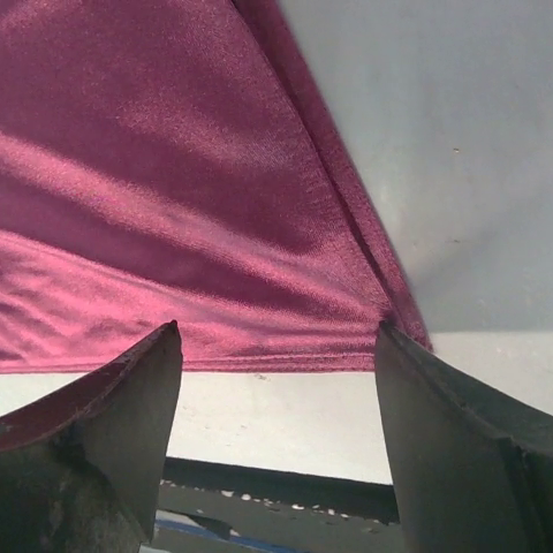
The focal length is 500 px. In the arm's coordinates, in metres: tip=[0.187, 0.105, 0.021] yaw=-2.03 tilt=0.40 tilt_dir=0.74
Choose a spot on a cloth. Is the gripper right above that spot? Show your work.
Cloth: at (73, 177)
Going straight down, the gripper lands at: (294, 301)
Error right in the image ≈ -0.075 m
Error up in the image ≈ 0.030 m
Image right, in the arm's axes = (cos(yaw), sin(yaw)) = (cos(-2.03), sin(-2.03)) = (-0.443, -0.896)
Image up, in the arm's axes = (-sin(yaw), cos(yaw)) = (0.896, -0.443)
Move = error right × image right + error up × image up = -0.075 × (-0.443, -0.896) + 0.030 × (0.896, -0.443) = (0.060, 0.054) m
New position = tip + move = (0.187, 0.105) + (0.060, 0.054) = (0.247, 0.159) m
Distance to move = √(0.060² + 0.054²) = 0.081 m
Lined up (within 0.02 m)? 0.081 ≥ 0.02, so no
